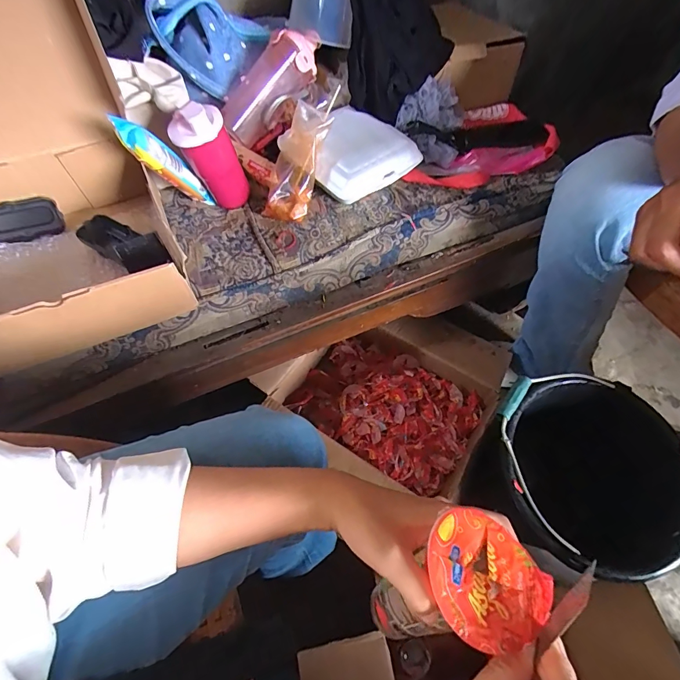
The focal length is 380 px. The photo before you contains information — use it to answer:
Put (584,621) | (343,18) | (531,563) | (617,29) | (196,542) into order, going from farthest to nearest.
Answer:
(617,29) > (343,18) > (584,621) > (196,542) > (531,563)

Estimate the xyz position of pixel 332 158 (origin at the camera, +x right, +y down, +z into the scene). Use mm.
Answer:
(-11, -274, 579)

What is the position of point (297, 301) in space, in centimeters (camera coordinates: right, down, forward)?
(-6.4, -5.8, 57.8)

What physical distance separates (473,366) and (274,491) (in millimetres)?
550

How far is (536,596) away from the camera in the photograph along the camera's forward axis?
0.218 m

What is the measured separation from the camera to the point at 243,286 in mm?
544

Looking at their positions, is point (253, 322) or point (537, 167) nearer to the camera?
point (253, 322)

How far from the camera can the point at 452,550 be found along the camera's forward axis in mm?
221

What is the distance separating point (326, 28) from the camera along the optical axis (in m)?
0.654

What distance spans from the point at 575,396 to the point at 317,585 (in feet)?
2.007

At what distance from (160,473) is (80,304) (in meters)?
0.254

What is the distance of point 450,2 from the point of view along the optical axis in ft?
2.923

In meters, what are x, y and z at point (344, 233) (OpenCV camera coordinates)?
(0.007, -0.163, 0.589)

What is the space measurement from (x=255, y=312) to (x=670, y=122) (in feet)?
1.843

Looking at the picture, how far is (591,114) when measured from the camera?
141.6 centimetres

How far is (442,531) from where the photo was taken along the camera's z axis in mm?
224

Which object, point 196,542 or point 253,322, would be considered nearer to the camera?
point 196,542

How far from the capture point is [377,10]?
0.578 m

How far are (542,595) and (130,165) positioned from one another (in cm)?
67.0

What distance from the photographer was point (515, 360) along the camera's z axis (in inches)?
31.22

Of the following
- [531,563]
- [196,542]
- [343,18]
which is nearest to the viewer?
[531,563]

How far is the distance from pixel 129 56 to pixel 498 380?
2.631 feet

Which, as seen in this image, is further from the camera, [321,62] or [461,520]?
[321,62]
